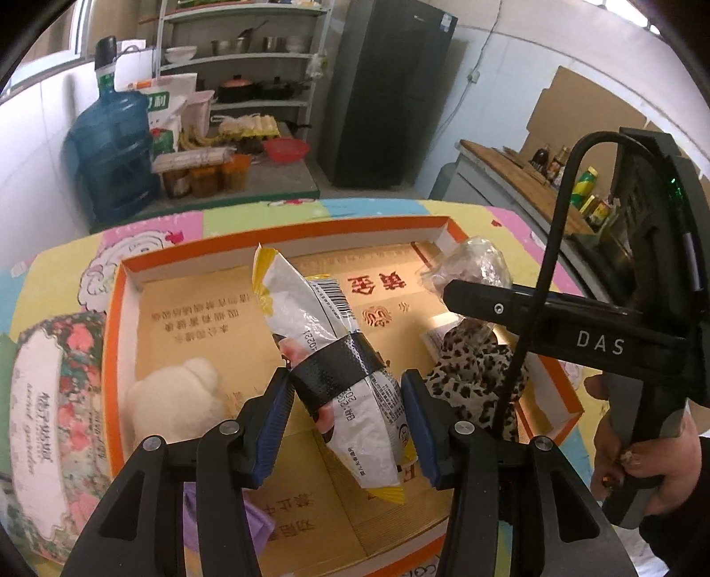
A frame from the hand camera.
What depth would a depth sensor at the camera report for point 464,313?
Answer: Estimated at 144 millimetres.
How distant is point 153,368 from point 341,407?
Answer: Approximately 130 millimetres.
Can you tell how far point 158,409 is from the camera?
Answer: Roughly 93 millimetres.
Determine whether point 341,407 is positioned farther from the camera than point 250,93.
Answer: no
What is the direct line distance between point 250,93 and point 284,191?
Answer: Close to 1189 millimetres.
closer one? point 298,101 / point 153,368
Answer: Point 153,368, it seems.
